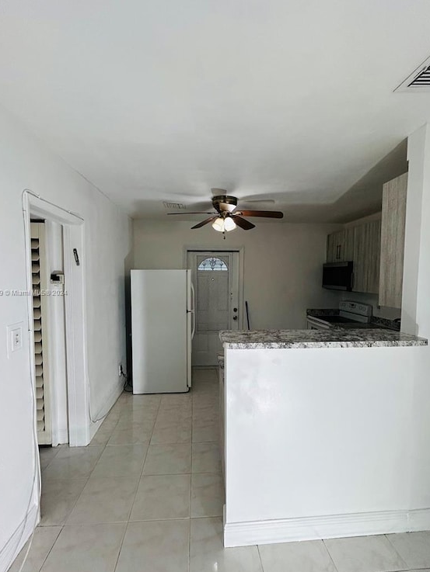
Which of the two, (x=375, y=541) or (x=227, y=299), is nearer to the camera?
(x=375, y=541)

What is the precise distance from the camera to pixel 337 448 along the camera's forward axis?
1.68 metres

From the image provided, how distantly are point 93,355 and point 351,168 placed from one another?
9.02 feet

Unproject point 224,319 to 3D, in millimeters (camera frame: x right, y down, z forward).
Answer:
(151, 548, 4738)

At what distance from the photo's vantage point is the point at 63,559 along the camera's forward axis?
4.95 feet

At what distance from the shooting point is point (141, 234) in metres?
4.52

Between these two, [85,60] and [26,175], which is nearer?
[85,60]

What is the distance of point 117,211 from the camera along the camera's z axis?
359cm

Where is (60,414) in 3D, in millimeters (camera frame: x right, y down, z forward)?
(-1366, 1136, 2562)

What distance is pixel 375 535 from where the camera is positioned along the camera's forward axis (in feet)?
5.53

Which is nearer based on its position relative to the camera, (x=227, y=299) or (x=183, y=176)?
(x=183, y=176)

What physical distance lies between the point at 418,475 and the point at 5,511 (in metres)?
2.29

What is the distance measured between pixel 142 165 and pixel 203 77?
1.13 m

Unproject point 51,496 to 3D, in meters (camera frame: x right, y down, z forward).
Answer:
(-1.11, 1.44, 1.96)

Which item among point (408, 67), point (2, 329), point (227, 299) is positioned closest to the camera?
point (408, 67)

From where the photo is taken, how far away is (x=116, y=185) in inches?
108

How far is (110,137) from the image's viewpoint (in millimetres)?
1800

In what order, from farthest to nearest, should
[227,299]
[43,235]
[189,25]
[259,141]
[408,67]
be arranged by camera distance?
[227,299] > [43,235] > [259,141] > [408,67] > [189,25]

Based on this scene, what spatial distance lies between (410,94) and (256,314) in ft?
11.9

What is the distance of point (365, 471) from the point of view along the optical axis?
1.70 meters

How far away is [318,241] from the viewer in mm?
4721

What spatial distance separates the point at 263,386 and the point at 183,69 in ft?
5.02

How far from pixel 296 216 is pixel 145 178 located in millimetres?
2371
